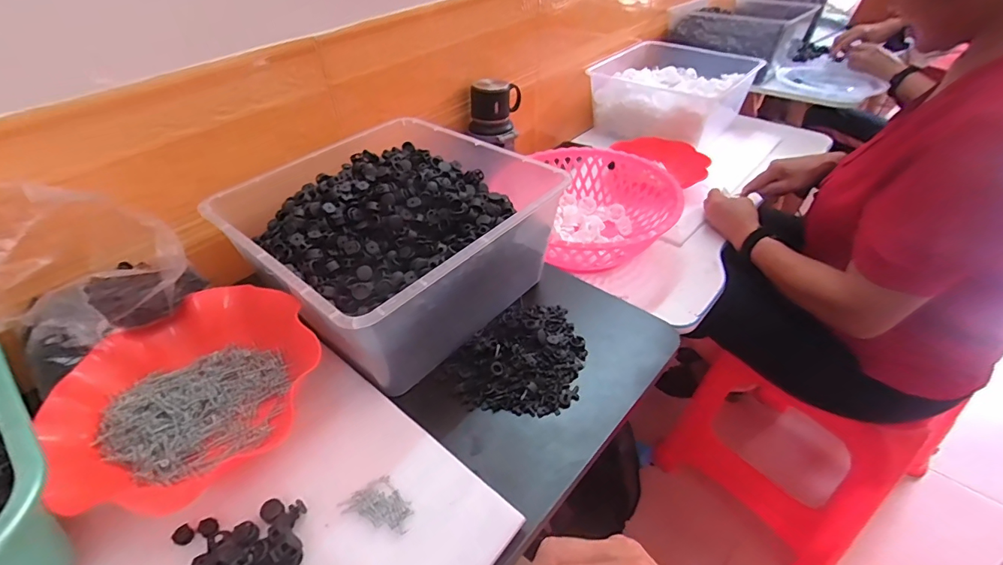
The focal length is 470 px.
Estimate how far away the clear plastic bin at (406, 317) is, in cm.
54.1
